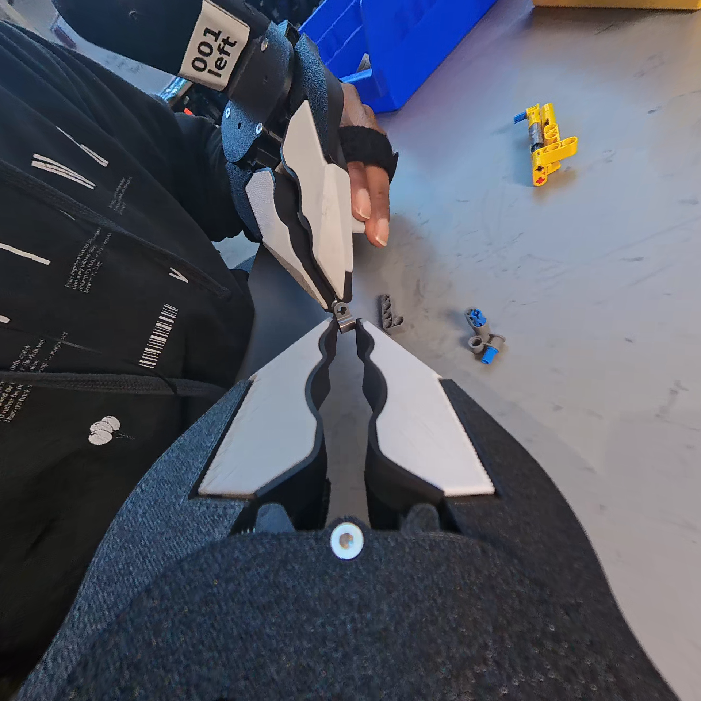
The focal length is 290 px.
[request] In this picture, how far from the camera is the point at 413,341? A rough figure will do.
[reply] Approximately 19 cm.
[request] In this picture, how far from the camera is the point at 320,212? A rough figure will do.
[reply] Approximately 14 cm.
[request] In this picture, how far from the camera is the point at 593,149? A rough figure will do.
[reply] Approximately 19 cm.
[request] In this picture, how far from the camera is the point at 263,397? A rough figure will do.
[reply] Approximately 9 cm.
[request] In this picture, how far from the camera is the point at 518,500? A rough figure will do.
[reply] Approximately 6 cm.
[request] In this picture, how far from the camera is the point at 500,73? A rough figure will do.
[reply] Approximately 28 cm.
